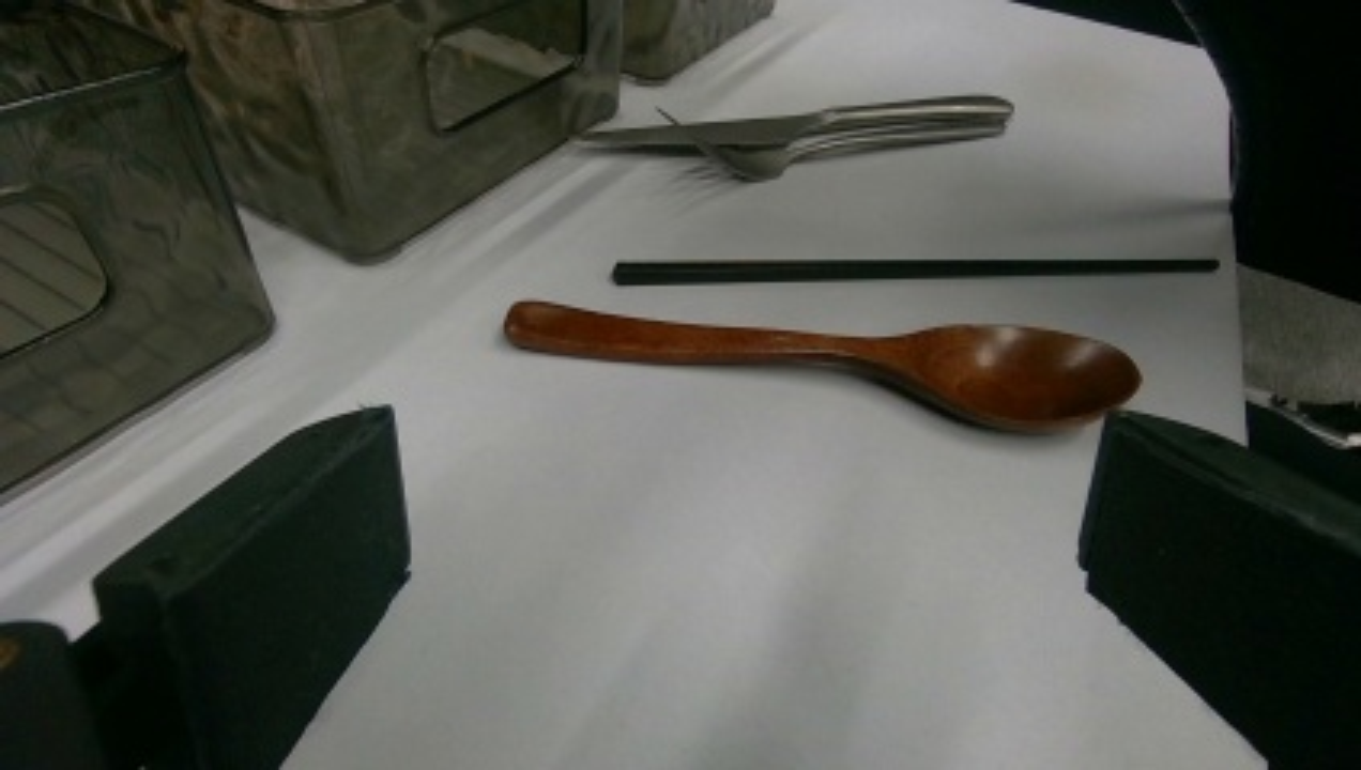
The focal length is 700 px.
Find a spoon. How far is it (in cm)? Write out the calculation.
Pixel: (1019, 376)
Endpoints: (505, 322), (1130, 391)
Apparent size = sqrt((1130 - 505)**2 + (391 - 322)**2) = 629 px
Actual size ~ 18.3 cm
Depth = focal length * actual size / apparent size = 700 * 18.3 / 629 = 20.4 cm
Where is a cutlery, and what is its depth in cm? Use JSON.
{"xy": [739, 271], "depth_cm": 24.2}
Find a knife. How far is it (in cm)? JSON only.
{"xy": [759, 133], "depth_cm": 30.7}
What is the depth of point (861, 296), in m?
0.244
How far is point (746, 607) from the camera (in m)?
0.160
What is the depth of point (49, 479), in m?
0.163
